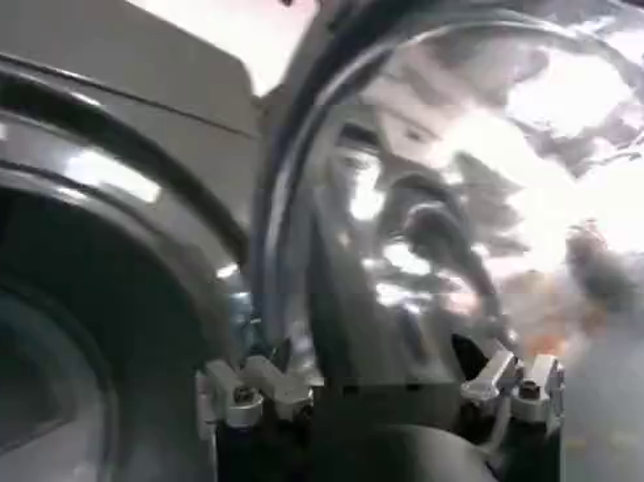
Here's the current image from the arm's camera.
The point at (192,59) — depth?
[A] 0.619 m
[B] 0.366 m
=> A
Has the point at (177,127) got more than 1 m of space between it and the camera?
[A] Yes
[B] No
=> B
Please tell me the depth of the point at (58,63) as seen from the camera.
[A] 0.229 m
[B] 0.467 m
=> B
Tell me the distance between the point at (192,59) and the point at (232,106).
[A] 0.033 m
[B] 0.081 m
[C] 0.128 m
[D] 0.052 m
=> B
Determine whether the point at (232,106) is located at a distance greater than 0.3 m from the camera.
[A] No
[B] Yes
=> B
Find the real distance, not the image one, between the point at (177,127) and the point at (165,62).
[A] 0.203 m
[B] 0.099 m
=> B
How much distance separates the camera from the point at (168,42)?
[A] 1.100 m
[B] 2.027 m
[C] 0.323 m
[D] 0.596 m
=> D
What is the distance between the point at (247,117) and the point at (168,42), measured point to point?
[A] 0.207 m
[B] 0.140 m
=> B
